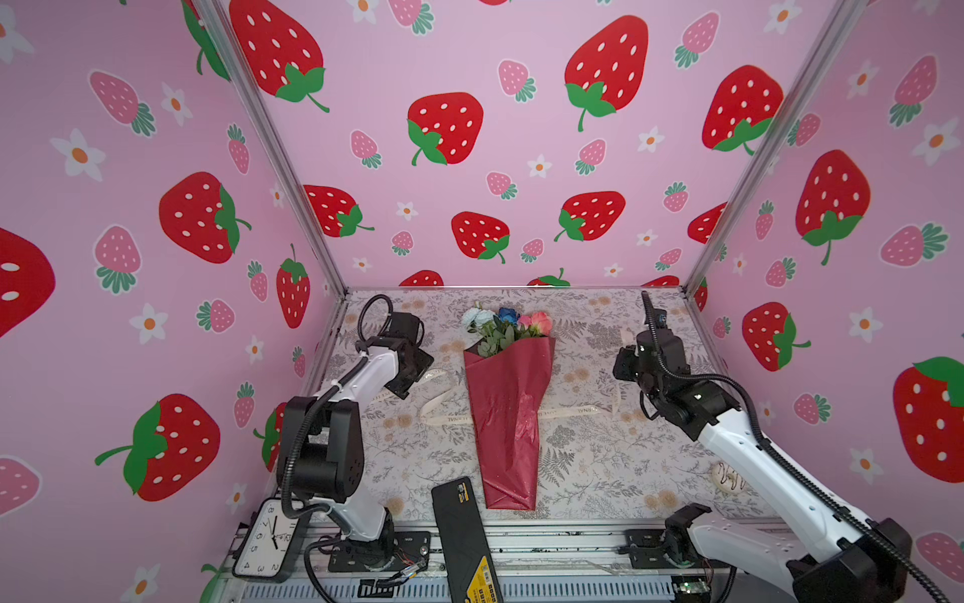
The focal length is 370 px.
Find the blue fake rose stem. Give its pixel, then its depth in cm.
(509, 315), 108.0 cm
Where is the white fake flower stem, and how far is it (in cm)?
(476, 317), 108.9 cm
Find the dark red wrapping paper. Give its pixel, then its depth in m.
(509, 387), 0.928 m
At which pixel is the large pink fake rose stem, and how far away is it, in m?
(541, 323), 1.094 m
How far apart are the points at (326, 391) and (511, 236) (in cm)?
77.1
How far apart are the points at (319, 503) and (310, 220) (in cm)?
81.7
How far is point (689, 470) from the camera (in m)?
0.859
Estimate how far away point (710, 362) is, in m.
1.067
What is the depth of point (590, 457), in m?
0.884
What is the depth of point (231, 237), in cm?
76.7
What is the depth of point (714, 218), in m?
1.079
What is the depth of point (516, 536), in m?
0.782
